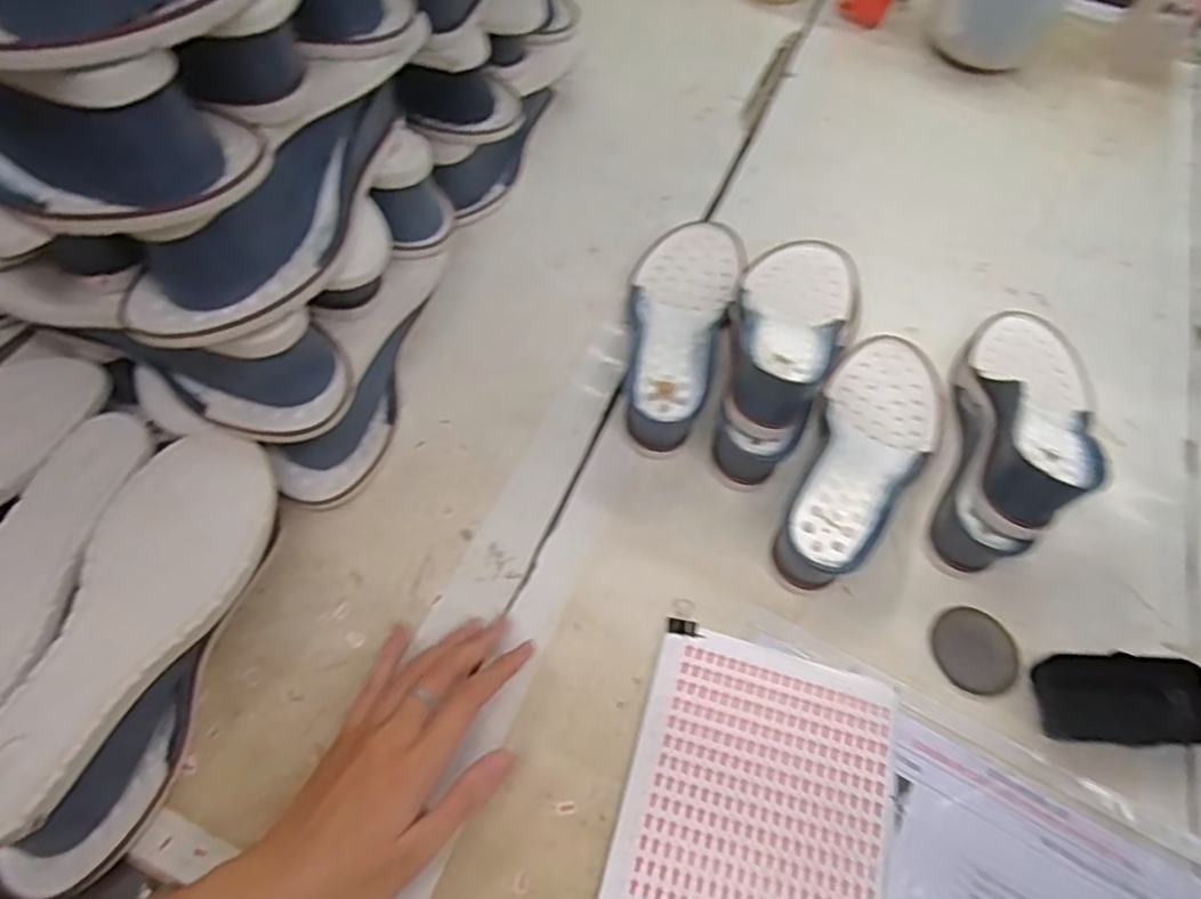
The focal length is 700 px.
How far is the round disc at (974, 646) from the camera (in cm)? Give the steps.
Edges: (931, 651), (1018, 651)
True span ≈ 5.8 cm
Span in the image = 1018 - 931 = 87 px
Distance = focal length * true span / span in the image = 700 * 5.8 / 87 = 46.7 cm
